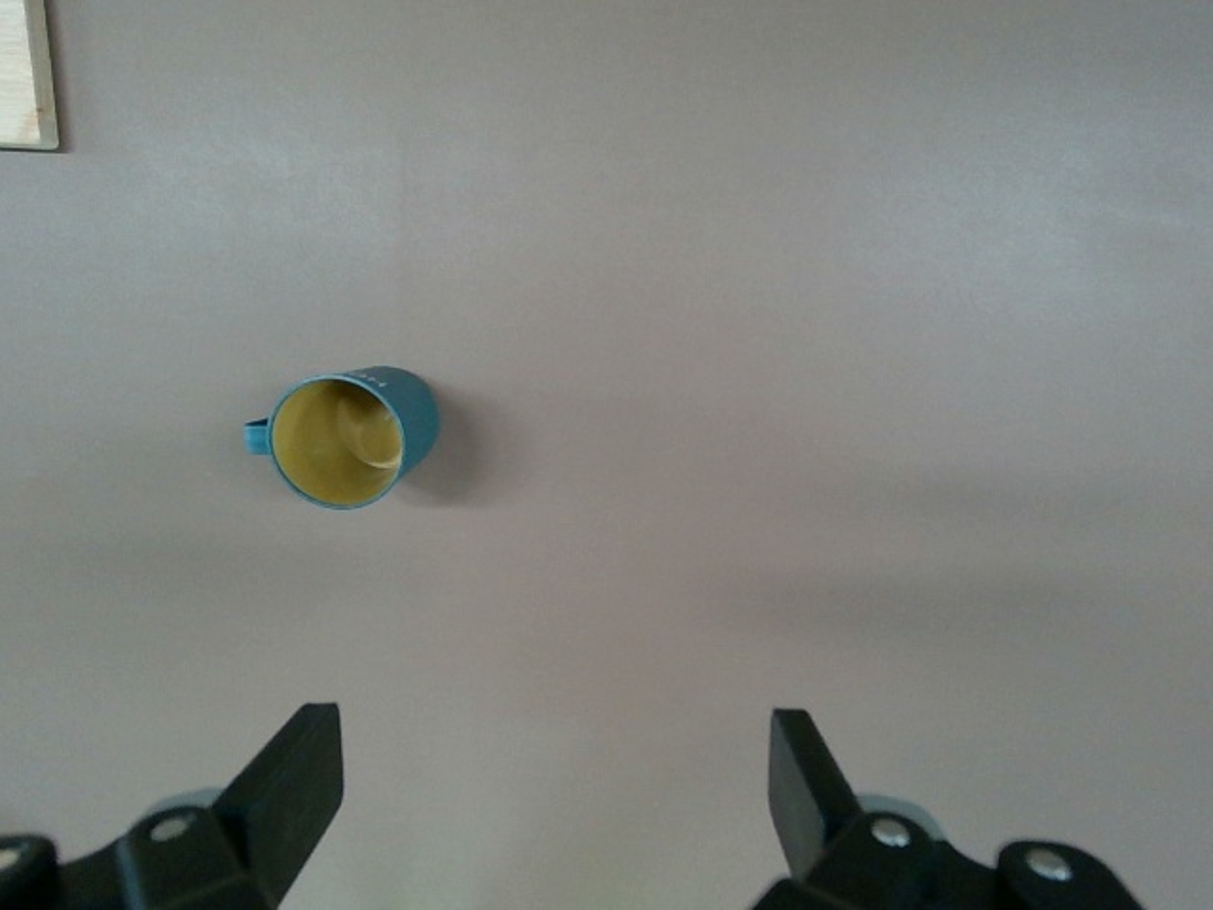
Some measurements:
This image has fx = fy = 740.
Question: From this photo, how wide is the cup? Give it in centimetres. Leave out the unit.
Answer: 11.1

